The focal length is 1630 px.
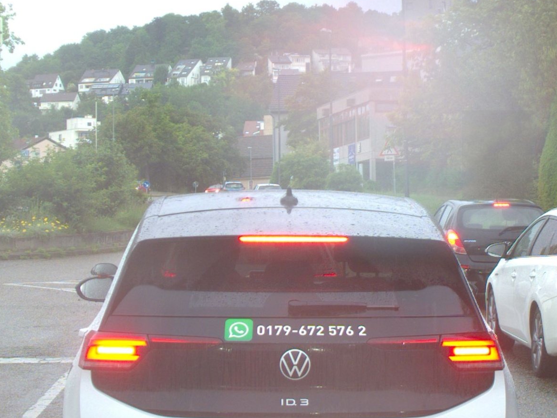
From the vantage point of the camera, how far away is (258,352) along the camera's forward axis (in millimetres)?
5810

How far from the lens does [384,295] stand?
5.83 m

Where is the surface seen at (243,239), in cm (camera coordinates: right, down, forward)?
(-12, 11, 583)

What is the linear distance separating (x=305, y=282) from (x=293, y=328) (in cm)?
17

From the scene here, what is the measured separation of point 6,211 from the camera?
117 feet

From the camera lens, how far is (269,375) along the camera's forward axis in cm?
578

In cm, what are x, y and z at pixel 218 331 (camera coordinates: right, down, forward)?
(-21, 43, 580)

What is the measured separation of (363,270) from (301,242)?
9.5 inches

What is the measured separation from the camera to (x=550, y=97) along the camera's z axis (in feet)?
142

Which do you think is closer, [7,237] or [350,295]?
[350,295]

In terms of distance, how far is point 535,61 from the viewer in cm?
4729

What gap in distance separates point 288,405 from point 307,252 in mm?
580

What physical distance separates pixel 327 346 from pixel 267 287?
301 mm

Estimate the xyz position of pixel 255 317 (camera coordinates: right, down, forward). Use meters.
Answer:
(-0.08, 0.38, 5.78)

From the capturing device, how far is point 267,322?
5777 millimetres

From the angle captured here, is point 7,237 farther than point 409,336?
Yes

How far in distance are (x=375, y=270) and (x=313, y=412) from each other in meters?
0.55

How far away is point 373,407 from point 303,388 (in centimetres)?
26

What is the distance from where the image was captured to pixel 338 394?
18.9 feet

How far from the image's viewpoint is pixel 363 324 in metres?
5.78
